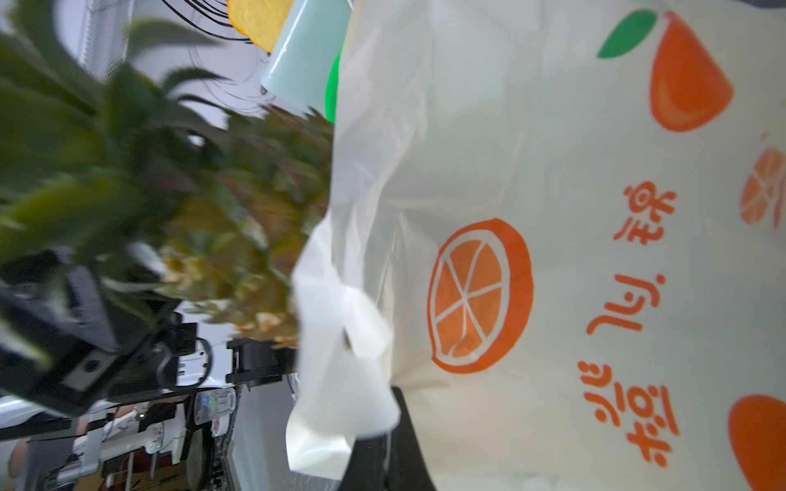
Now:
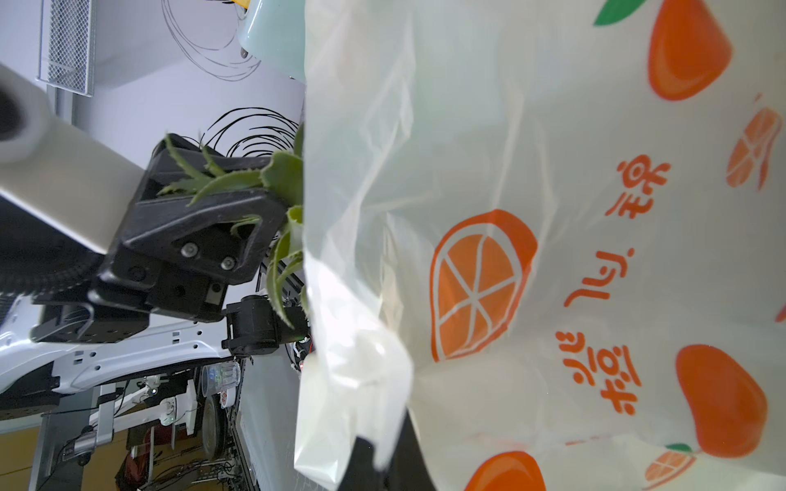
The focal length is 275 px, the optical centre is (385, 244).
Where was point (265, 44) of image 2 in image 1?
[286, 82]
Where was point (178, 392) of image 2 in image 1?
[167, 417]
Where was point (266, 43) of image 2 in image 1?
[288, 82]
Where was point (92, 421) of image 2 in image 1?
[77, 449]
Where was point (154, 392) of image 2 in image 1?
[141, 416]
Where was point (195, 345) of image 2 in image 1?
[200, 378]
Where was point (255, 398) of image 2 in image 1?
[250, 428]
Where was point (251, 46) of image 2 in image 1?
[271, 85]
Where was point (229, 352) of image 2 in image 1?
[231, 385]
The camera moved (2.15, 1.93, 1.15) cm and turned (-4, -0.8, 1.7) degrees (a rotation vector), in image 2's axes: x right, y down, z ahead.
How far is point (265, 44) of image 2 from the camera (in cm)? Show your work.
Match in image 1: (286, 82)
Lens distortion: small, but non-square pixels can throw off triangulation
Depth ≈ 46.5 cm
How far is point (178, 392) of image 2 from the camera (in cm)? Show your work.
Match in image 1: (167, 417)
Lens distortion: small, but non-square pixels can throw off triangulation
Depth ≈ 116.9 cm
